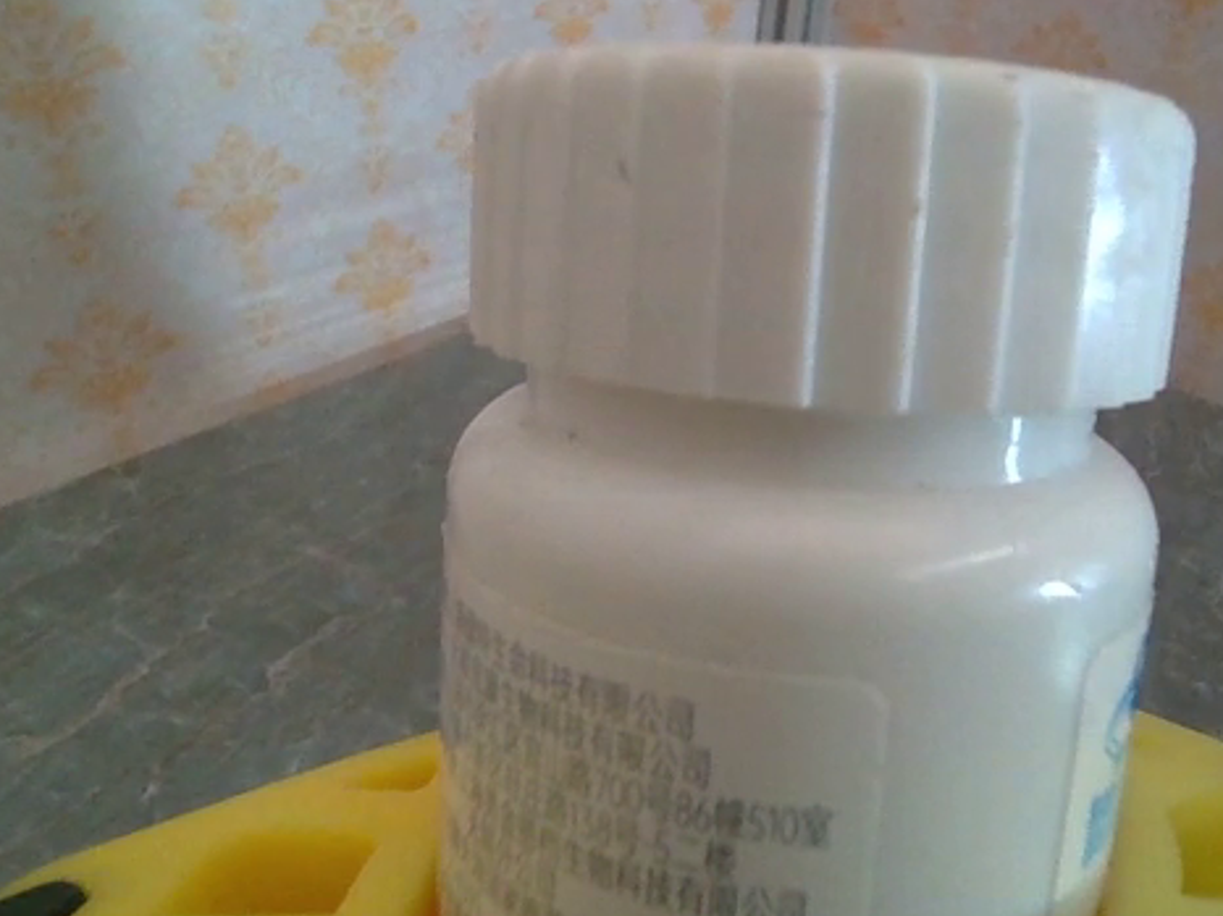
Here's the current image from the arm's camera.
**i need the depth for the ribbed white cap @ (x=851, y=229)
Answer in a sentence.**
Its depth is about 1.7 inches.

**What's the depth to the white bottle @ (x=799, y=541)? Tell me briefly.**
Close to 1.8 inches.

**Looking at this picture, how long is the ribbed white cap @ (x=851, y=229)? Answer in a sentence.**
I'd guess 1.5 inches.

**i wonder if the ribbed white cap @ (x=851, y=229) is wider than 1.3 inches
Write 1 for yes and 0 for no.**
0

